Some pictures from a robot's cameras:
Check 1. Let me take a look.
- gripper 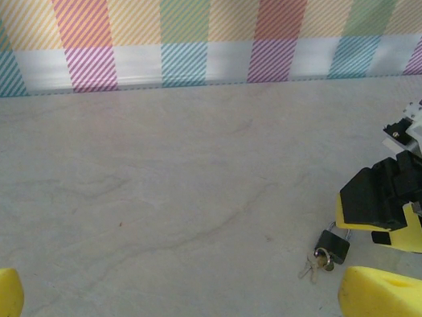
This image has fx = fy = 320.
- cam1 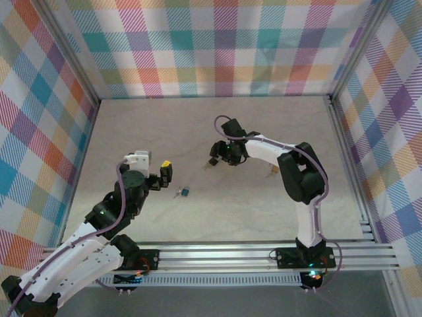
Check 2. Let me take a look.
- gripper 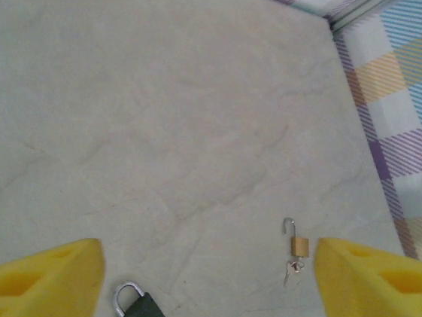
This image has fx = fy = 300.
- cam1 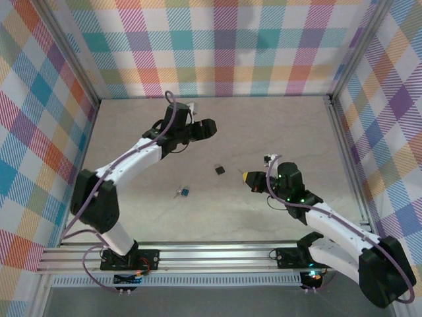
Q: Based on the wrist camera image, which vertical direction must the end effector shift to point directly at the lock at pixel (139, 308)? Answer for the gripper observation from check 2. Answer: Down
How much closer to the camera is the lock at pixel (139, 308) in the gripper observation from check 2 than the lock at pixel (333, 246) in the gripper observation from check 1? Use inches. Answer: 4.1 inches
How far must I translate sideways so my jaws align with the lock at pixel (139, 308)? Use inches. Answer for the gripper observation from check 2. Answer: 2.3 inches to the left
